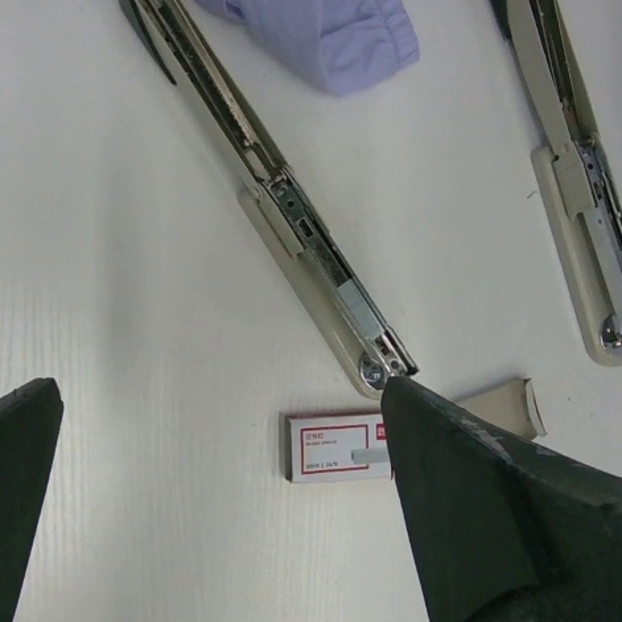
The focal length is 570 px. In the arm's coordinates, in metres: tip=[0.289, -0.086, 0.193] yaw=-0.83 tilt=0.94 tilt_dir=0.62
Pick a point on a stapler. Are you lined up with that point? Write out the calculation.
Stapler: pixel (365, 344)
Where the gripper would land if lowered vertically: (171, 365)
Offset right in the image ≈ 0.107 m
Offset up in the image ≈ 0.012 m
Image right, in the arm's axes = (cos(yaw), sin(yaw)) = (cos(-0.83), sin(-0.83)) = (0.675, -0.738)
Image up, in the arm's axes = (-sin(yaw), cos(yaw)) = (0.738, 0.675)
Move = offset right * image right + offset up * image up = 0.107 * (0.675, -0.738) + 0.012 * (0.738, 0.675) = (0.081, -0.071) m
Target = tip + move = (0.289, -0.086) + (0.081, -0.071) = (0.370, -0.157) m
Length of the move = sqrt(0.081^2 + (-0.071)^2) = 0.108 m
Lined up (within 0.02 m)? 0.108 >= 0.02, so no
